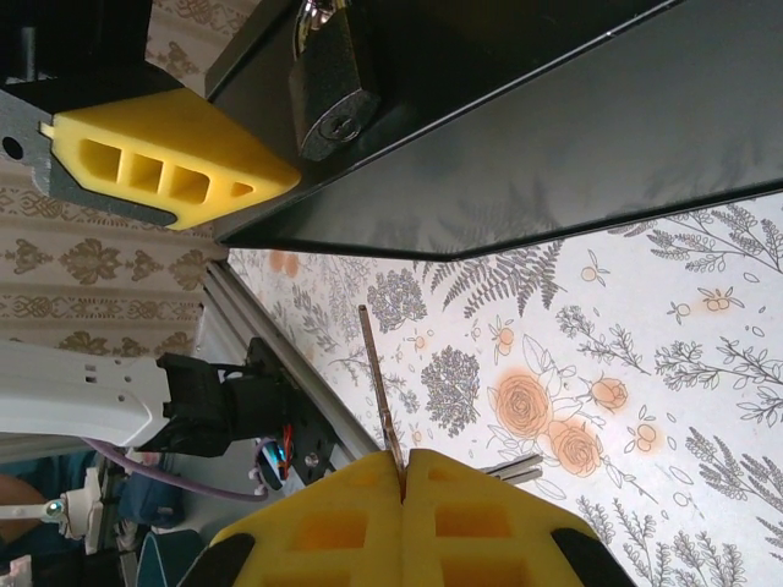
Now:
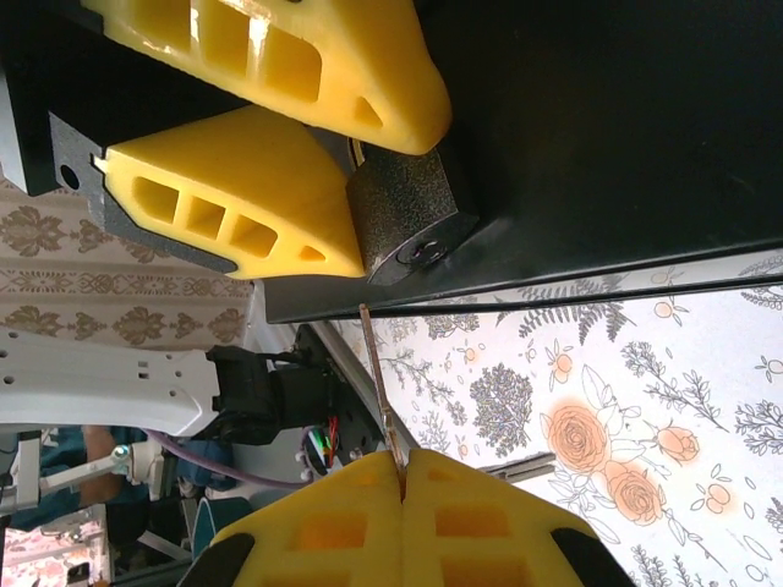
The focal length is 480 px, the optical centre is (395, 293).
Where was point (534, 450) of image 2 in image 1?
[483, 427]
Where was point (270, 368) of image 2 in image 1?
[222, 379]
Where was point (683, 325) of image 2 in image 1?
[606, 285]
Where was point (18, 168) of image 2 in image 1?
out of view
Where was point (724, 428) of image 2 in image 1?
[647, 372]
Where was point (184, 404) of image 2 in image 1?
[133, 409]
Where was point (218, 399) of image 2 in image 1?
[169, 405]
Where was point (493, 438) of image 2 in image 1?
[445, 419]
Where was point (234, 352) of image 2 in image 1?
[185, 360]
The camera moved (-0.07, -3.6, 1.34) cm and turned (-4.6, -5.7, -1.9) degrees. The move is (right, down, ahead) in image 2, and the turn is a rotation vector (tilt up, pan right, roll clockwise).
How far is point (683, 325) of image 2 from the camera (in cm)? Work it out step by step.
Match in image 1: (606, 285)
Lens distortion: small
Without the rotation = (606, 285) rotated by (4.6, 5.7, 1.9) degrees = (668, 253)
Parallax in y = 253 - 325 = -72 px
Pixels from centre = 253 - 293 = -40 px
Depth = (focal length * move down - pixels from centre * move ahead) / parallax = (480 * (-3.6) - (-40) * 1.34) / (-72) = (-1728 - (-53.6)) / (-72) = -1674.4 / (-72) = 23.3 cm
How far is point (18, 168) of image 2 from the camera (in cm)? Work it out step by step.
Match in image 1: out of view, so can't triangulate
Estimated depth: about 11.6 cm
